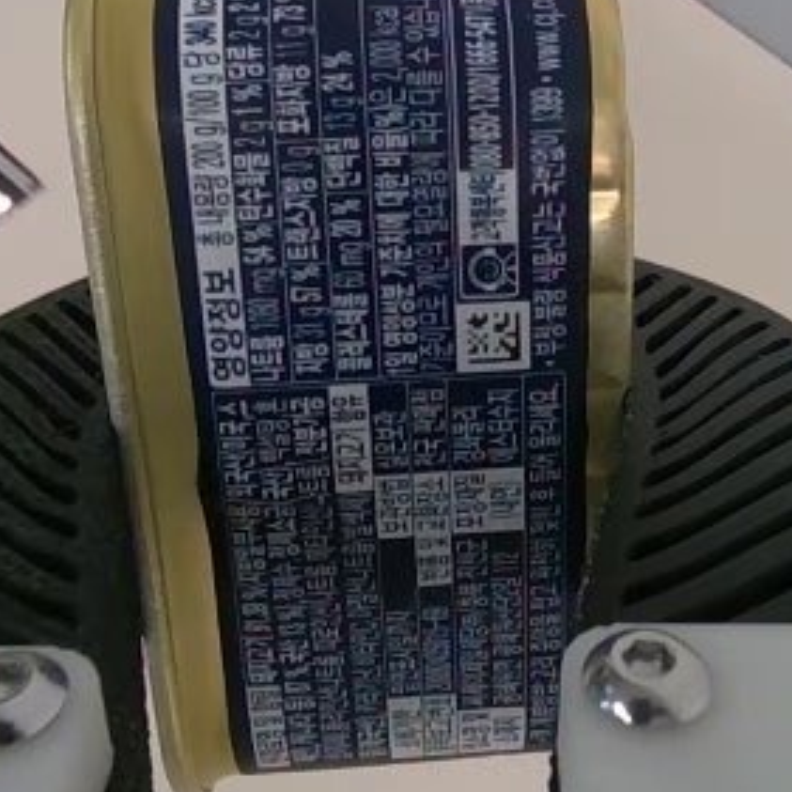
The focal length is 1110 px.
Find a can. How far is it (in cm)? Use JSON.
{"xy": [384, 367], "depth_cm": 9.6}
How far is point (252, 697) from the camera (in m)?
0.10
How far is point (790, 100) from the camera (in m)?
0.38
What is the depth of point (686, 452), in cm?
9.1
